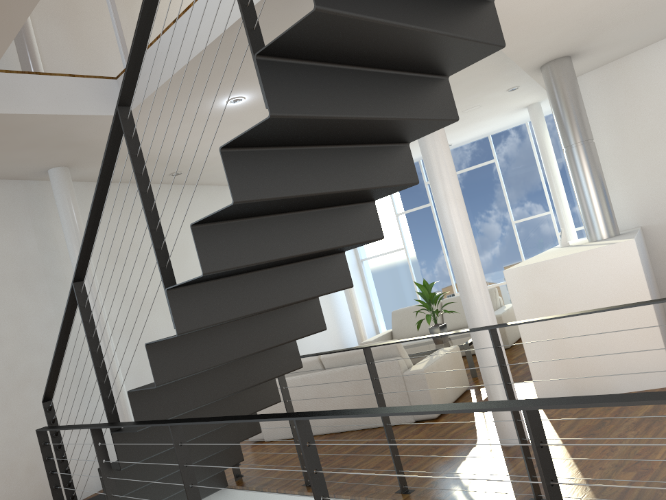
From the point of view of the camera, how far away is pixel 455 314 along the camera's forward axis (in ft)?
21.6

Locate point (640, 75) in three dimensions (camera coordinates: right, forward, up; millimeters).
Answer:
(2446, 4869, 1379)

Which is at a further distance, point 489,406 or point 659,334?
point 659,334

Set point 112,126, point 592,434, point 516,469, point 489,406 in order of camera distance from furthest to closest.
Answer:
point 592,434, point 516,469, point 112,126, point 489,406

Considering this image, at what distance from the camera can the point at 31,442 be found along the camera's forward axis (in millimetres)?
4143

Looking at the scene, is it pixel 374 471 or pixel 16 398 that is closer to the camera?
pixel 374 471

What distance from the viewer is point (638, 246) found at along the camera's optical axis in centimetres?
353

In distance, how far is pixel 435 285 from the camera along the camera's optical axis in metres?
8.60

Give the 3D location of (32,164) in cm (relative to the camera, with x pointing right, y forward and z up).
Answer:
(-213, 434, 60)

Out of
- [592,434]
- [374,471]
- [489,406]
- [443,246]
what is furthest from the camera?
[443,246]

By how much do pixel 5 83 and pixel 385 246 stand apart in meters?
6.14

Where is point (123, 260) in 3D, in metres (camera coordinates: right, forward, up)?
(-1.81, 5.26, -0.09)

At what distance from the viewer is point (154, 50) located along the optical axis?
3.56 m

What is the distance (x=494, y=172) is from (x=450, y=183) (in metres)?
5.24

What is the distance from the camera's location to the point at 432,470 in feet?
9.88

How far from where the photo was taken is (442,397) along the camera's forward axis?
13.4ft

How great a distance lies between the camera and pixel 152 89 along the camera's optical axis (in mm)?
3636

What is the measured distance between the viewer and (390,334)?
6.97 meters

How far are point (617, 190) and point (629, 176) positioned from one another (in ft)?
0.48

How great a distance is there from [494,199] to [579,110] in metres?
3.72

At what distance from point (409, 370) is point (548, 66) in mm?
2439

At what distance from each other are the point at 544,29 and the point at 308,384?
2818 mm

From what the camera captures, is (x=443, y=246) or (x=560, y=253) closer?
(x=560, y=253)
